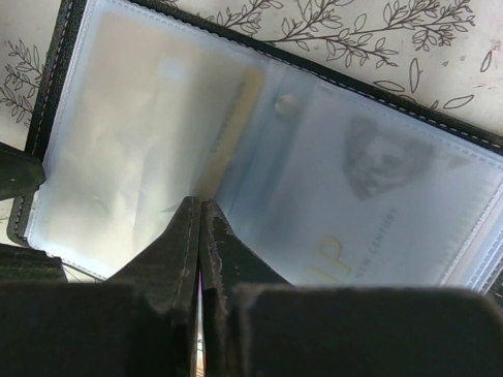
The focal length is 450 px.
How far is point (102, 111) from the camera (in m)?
0.152
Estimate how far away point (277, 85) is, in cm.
13.7
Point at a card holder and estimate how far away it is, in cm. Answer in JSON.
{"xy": [374, 195], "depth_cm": 13.5}
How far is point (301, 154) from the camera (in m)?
0.139
